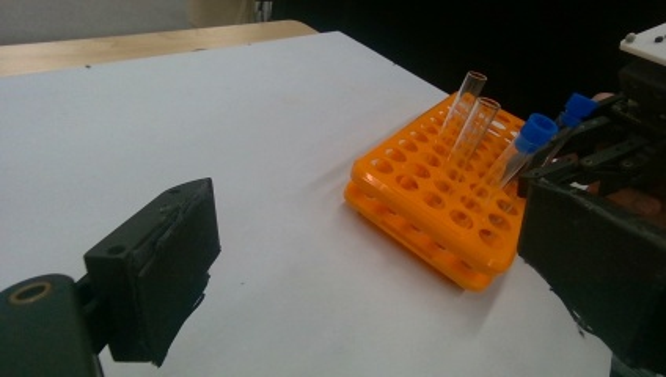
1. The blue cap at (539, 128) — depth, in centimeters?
18.7 cm
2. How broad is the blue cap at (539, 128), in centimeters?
1.6 cm
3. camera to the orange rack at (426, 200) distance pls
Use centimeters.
24.7 cm
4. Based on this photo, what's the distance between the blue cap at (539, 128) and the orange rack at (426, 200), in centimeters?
8.7 cm
